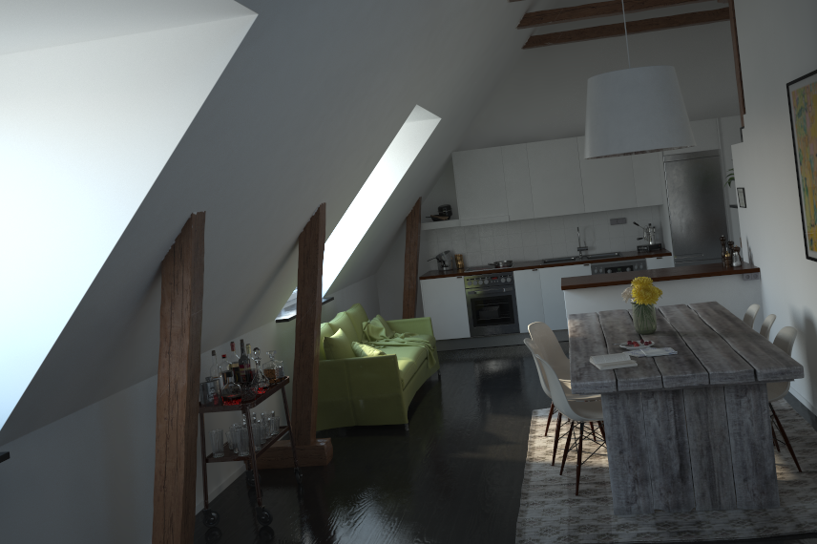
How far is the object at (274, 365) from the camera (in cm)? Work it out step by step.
Endpoints: (268, 351), (284, 378)
True size ~ 20.8 cm
Size in pixels = sqrt((284 - 268)**2 + (378 - 351)**2) = 31 px
Focal length ~ 850 px
Distance = focal length * true size / size in pixels = 850 * 20.8 / 31 = 570.3 cm
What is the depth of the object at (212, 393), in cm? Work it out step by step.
Endpoints: (207, 376), (207, 406)
True size ~ 17.6 cm
Size in pixels = 406 - 376 = 30 px
Distance = focal length * true size / size in pixels = 850 * 17.6 / 30 = 498.7 cm
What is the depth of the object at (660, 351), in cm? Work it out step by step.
Endpoints: (638, 351), (677, 351)
True size ~ 22.1 cm
Size in pixels = 677 - 638 = 39 px
Distance = focal length * true size / size in pixels = 850 * 22.1 / 39 = 481.7 cm
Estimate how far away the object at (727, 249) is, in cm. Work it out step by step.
Endpoints: (724, 235), (726, 268)
True size ~ 30.0 cm
Size in pixels = sqrt((726 - 724)**2 + (268 - 235)**2) = 33 px
Distance = focal length * true size / size in pixels = 850 * 30.0 / 33 = 772.7 cm
